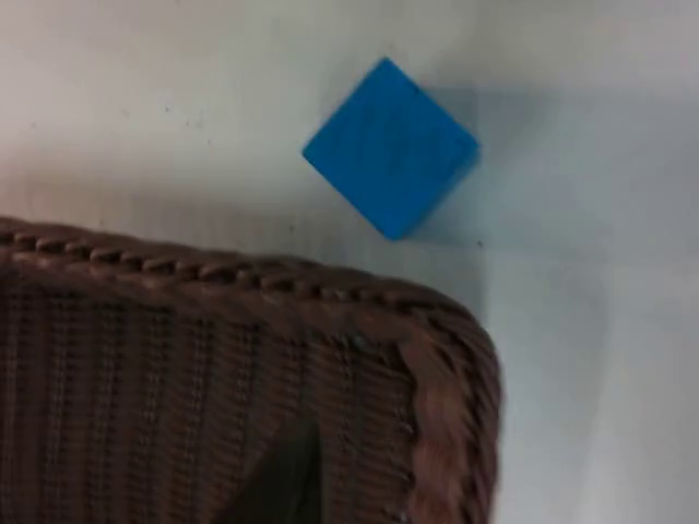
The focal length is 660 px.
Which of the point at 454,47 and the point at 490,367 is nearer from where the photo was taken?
the point at 490,367

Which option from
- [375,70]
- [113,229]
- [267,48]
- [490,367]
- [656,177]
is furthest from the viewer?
[113,229]

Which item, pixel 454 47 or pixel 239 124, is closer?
pixel 454 47

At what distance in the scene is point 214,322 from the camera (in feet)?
1.00

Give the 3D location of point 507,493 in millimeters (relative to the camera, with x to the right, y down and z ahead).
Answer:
(70, 94, 296)

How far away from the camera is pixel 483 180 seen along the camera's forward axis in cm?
29.1

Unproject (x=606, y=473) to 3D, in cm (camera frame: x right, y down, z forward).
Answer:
(11.0, 8.2, 28.7)

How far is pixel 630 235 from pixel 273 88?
0.17m

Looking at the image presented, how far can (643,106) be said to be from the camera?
0.28m

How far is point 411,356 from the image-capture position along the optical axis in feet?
0.90

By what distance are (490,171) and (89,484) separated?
238 millimetres

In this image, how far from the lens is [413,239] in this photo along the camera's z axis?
0.30 m

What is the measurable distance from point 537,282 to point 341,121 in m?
0.11

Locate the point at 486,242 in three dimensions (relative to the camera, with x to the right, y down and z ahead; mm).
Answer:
(61, -17, 292)

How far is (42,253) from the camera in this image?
26.7 centimetres

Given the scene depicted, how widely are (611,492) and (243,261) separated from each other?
18.4cm

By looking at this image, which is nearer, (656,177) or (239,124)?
(656,177)

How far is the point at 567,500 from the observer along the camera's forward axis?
11.44 inches

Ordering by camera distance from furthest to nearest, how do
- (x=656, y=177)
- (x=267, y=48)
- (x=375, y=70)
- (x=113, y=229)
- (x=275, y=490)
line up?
1. (x=113, y=229)
2. (x=267, y=48)
3. (x=656, y=177)
4. (x=375, y=70)
5. (x=275, y=490)

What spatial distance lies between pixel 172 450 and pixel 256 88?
0.567 feet

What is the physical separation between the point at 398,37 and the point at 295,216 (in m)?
0.09

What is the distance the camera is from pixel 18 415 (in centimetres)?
32.7

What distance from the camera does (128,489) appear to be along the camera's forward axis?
31.8 centimetres
